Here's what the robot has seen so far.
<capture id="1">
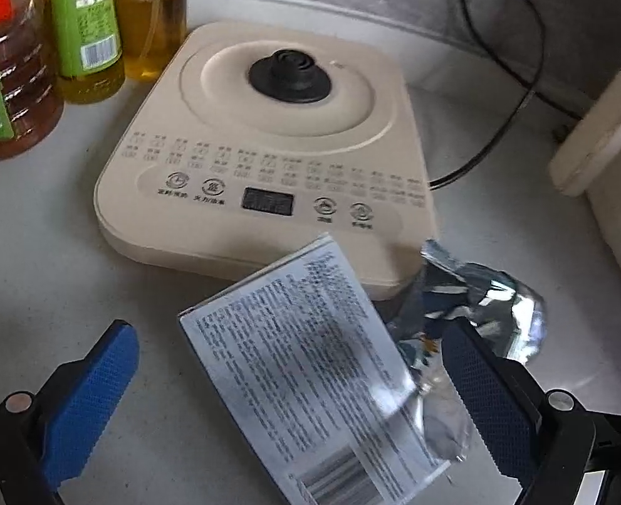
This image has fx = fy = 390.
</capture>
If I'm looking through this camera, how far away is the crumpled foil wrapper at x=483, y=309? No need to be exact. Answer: 0.15 m
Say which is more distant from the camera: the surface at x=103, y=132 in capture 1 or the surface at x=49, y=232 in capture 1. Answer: the surface at x=103, y=132 in capture 1
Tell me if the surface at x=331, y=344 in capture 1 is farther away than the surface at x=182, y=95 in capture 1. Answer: no
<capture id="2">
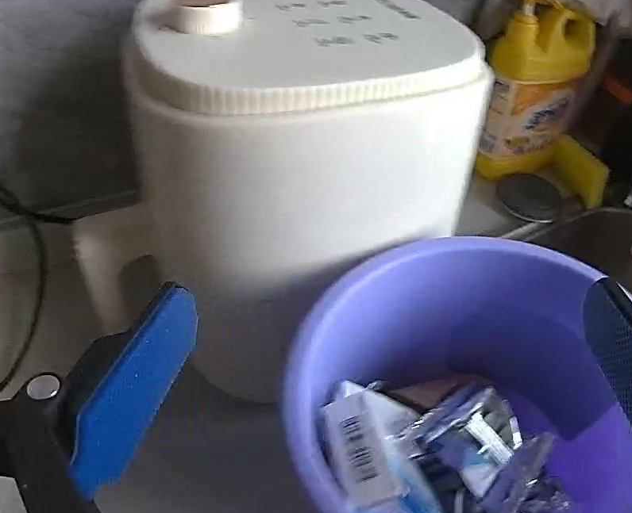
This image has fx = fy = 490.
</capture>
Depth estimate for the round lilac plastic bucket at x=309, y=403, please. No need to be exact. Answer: 0.19 m
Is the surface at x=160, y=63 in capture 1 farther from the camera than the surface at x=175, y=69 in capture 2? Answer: yes
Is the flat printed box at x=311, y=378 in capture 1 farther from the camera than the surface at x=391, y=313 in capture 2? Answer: no
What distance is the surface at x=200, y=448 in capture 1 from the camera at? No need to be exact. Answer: 0.14 m
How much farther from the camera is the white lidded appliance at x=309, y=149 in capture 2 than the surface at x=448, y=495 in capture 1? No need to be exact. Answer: 0.06 m
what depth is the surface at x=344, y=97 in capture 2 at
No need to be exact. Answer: 0.19 m
